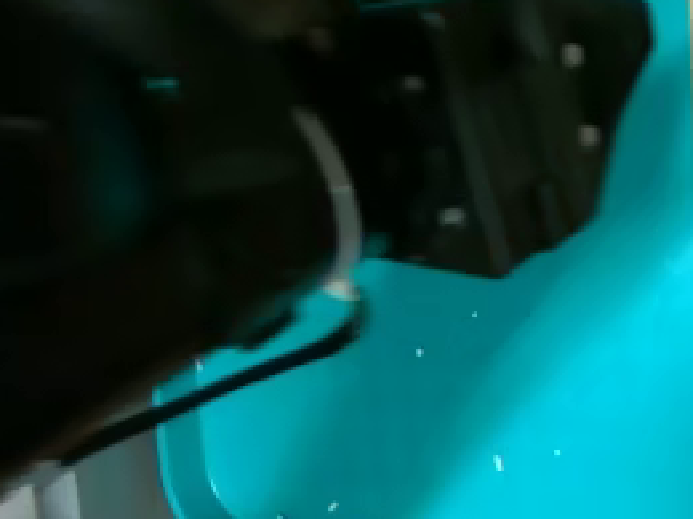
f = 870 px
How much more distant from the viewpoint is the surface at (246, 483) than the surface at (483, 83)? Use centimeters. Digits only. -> 24.8
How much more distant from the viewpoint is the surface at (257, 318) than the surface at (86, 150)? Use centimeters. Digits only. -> 5.7
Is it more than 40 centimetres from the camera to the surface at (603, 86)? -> Nope
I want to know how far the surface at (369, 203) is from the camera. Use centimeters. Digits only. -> 19.9
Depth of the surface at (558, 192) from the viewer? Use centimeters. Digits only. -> 19.9
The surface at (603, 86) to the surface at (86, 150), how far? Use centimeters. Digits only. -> 14.5
